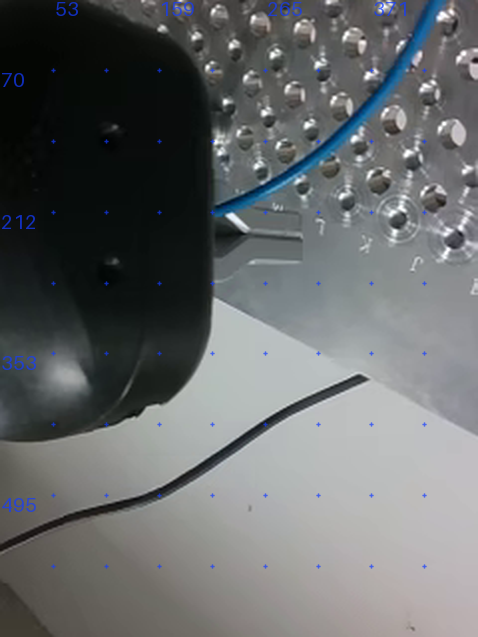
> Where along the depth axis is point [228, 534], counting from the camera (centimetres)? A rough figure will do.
Approx. 144 centimetres
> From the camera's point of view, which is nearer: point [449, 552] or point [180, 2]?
Point [180, 2]
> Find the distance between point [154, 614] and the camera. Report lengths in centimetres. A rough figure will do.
Approx. 177 centimetres
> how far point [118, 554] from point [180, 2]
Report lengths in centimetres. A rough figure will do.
Approx. 181 centimetres
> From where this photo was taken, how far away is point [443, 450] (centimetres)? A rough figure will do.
Approx. 98 centimetres
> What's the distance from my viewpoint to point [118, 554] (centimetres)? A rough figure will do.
Approx. 182 centimetres
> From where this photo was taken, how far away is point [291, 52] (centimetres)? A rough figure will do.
Approx. 21 centimetres
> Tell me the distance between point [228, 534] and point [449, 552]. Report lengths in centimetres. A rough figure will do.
Approx. 56 centimetres
